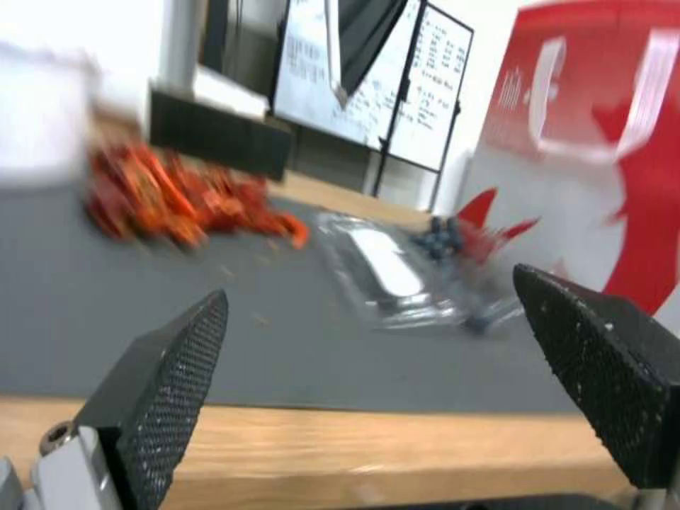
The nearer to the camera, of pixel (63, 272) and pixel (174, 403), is pixel (174, 403).
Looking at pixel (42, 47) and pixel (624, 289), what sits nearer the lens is pixel (42, 47).
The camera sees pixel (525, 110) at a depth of 474 millimeters.
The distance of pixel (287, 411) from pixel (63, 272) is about 152 millimeters.
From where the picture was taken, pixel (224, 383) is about 172 millimeters away.
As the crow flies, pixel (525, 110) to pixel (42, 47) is 530 millimeters.
